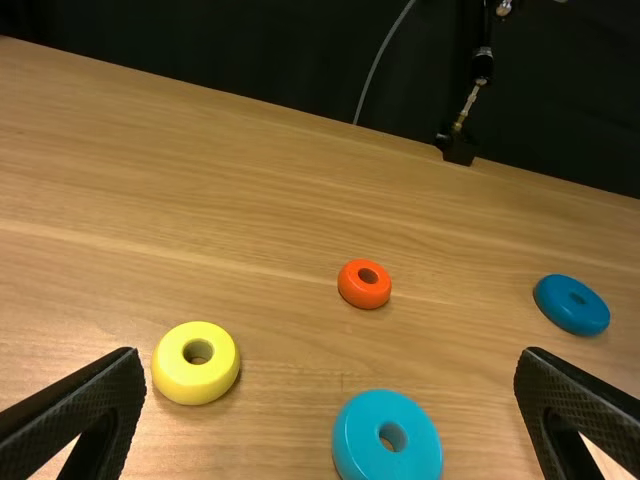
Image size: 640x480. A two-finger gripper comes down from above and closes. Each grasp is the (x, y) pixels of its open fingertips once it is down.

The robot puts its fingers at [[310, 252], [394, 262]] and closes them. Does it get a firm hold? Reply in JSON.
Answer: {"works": false, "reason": "misses"}

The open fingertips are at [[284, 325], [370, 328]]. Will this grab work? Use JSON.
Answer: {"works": false, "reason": "misses"}

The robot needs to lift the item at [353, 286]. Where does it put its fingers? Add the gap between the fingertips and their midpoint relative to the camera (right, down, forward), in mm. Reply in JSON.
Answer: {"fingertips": [[325, 272], [399, 308]], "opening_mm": 65, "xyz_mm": [31, 42, 317]}

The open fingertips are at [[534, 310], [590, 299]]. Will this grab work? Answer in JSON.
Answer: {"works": true}

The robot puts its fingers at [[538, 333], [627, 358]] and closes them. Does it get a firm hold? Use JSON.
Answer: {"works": false, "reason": "misses"}

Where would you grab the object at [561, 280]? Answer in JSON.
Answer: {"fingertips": [[527, 278], [611, 341]]}

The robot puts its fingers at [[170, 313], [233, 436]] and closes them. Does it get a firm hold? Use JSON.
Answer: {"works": true}

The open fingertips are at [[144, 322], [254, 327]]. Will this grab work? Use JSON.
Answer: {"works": false, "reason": "slips"}

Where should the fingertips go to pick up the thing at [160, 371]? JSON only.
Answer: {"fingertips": [[132, 369], [255, 372]]}

